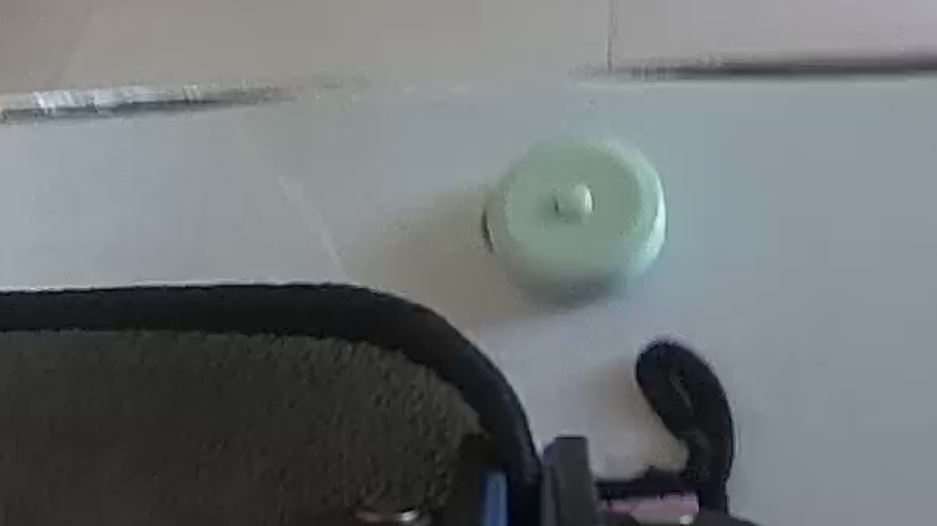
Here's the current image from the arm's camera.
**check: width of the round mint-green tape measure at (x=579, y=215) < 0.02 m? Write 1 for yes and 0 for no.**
0

